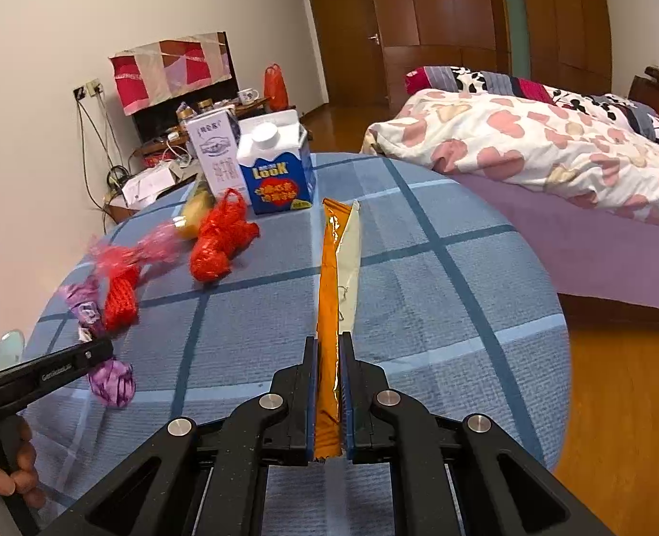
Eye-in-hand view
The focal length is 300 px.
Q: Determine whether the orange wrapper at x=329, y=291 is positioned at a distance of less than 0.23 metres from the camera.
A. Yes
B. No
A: A
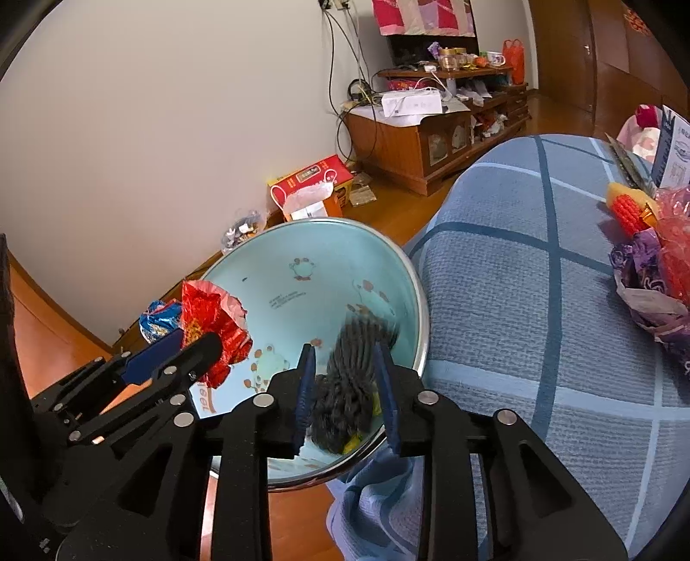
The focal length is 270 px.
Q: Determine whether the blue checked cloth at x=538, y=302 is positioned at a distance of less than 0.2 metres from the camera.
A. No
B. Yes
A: B
